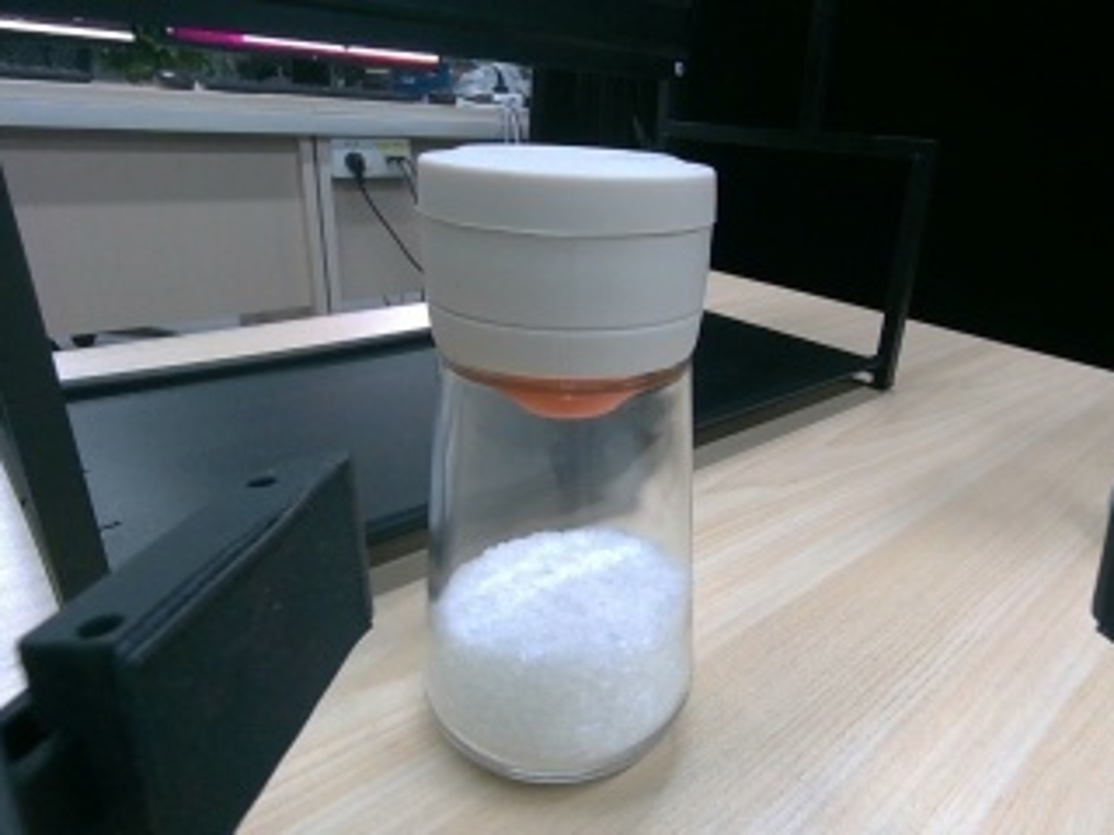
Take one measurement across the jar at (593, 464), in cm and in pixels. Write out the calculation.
True size ≈ 5.5 cm
Edges: (433, 464), (691, 464)
Size in the image = 691 − 433 = 258 px
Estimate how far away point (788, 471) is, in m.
0.31
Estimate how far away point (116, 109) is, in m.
1.24
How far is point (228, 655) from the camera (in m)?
0.07
